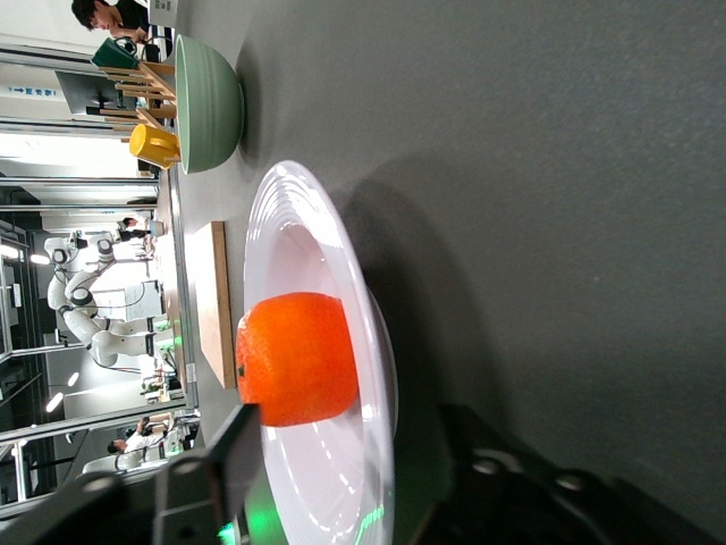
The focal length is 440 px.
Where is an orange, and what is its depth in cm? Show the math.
Location: (296, 362)
Opposite edges: (286, 295), (302, 423)
Size in the image = sqrt((302 - 286)**2 + (423 - 295)**2) = 129 px
Physical size ~ 6.0 cm
Depth = focal length * physical size / size in the image = 440 * 6.0 / 129 = 20.5 cm
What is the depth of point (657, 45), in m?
0.091
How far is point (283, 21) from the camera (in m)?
0.310
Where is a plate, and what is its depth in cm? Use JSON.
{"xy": [329, 468], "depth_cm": 23.8}
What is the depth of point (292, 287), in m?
0.278
